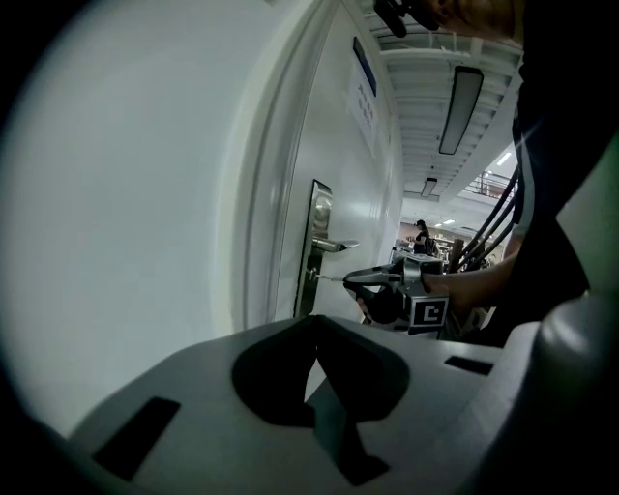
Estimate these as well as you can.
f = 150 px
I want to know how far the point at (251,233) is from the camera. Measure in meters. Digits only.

0.164

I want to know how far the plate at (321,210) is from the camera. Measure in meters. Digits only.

0.310

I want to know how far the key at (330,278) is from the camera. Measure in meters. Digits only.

0.433

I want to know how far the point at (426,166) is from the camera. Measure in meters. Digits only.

1.987

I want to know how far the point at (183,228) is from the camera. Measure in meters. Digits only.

0.117

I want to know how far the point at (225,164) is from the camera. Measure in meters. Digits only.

0.131

